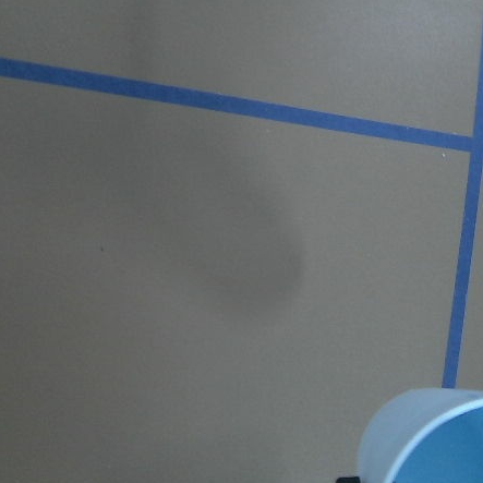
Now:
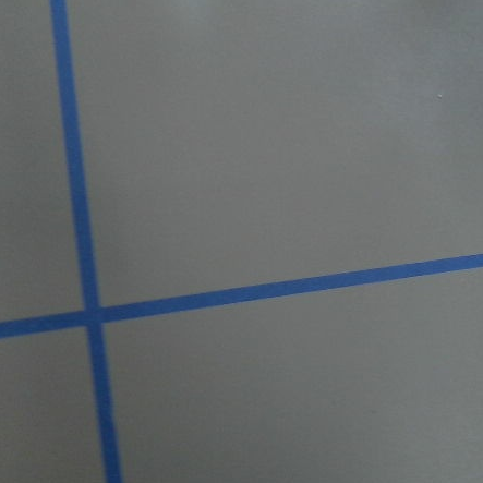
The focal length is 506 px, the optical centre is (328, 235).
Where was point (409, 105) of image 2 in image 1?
out of view
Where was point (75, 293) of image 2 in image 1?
out of view
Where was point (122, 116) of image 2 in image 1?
out of view
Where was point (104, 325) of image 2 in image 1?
out of view
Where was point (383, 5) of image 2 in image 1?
out of view
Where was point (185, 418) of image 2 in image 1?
out of view
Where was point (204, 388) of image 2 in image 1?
out of view
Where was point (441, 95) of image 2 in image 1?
out of view
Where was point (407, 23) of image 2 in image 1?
out of view
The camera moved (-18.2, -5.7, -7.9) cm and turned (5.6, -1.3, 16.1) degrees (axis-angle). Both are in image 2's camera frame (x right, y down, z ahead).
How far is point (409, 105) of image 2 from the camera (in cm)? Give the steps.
Same point in image 1: out of view, so can't triangulate
Depth by eye ≈ 39.4 cm
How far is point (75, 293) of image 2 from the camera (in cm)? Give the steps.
Same point in image 1: out of view, so can't triangulate
Depth by eye ≈ 33.1 cm
